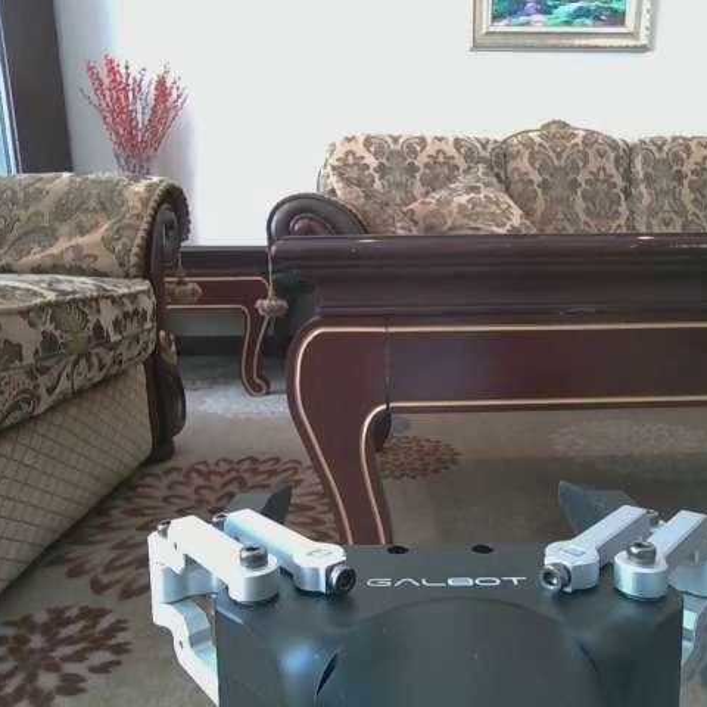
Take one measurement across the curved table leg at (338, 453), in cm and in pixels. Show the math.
Physical size: about 27.1 cm
Edges: (335, 322), (341, 536)
Apparent size = sqrt((341 - 335)^2 + (536 - 322)^2) = 214 px
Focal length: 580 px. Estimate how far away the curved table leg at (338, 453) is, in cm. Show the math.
Distance = focal length * physical size / apparent size = 580 * 27.1 / 214 = 73.4 cm
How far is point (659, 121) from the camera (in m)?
2.63
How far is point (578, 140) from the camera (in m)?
2.38
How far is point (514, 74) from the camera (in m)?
2.57
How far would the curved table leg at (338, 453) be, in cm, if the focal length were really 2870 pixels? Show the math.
Distance = focal length * physical size / apparent size = 2870 * 27.1 / 214 = 363.4 cm
